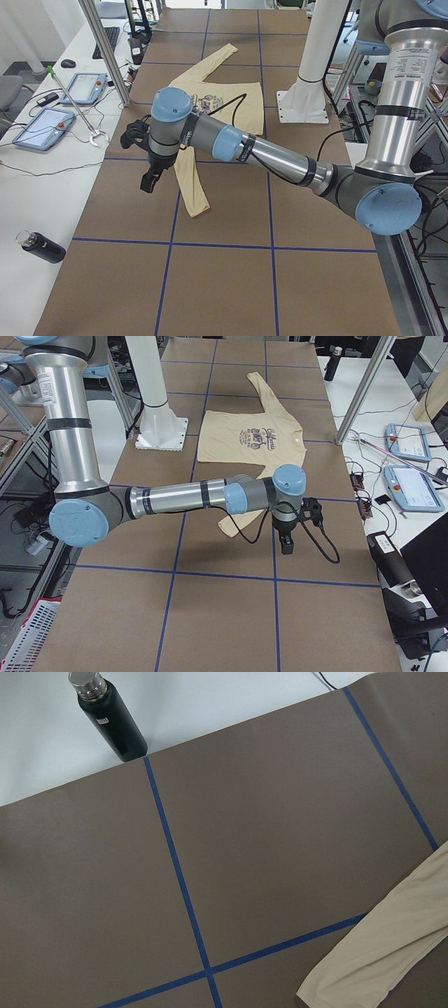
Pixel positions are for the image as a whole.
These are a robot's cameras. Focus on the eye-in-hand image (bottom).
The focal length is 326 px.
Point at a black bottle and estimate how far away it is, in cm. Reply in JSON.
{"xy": [110, 719], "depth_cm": 57.9}
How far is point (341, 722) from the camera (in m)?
0.594
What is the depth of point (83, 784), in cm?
60.7
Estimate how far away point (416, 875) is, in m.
0.500
